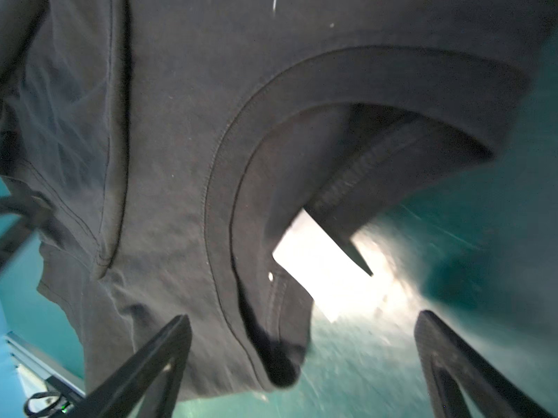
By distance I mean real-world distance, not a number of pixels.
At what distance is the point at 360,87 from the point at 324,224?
63 millimetres

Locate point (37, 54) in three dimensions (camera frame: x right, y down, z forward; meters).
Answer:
(-0.202, -0.122, 0.204)

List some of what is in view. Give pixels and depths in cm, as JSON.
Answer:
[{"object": "ribbed collar", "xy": [234, 202], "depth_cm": 14.6}, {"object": "white label", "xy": [313, 267], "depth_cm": 12.7}]

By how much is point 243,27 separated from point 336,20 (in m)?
0.048

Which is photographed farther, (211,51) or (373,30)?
(211,51)

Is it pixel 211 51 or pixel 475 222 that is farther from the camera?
pixel 211 51

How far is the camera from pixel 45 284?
1.088 feet

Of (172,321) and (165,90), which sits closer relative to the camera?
(172,321)

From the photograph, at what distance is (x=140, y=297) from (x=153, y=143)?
136 mm

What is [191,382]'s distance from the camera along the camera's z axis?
21.4 centimetres

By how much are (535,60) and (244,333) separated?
19.5 centimetres

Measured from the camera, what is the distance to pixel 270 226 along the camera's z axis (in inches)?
5.49

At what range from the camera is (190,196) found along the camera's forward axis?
0.527ft

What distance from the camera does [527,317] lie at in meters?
0.089

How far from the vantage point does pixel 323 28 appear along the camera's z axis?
0.100 metres

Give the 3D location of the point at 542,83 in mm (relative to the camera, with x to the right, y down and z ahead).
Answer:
(90, -40, 73)

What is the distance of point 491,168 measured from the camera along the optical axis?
8.5 centimetres

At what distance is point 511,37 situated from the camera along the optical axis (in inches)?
2.91
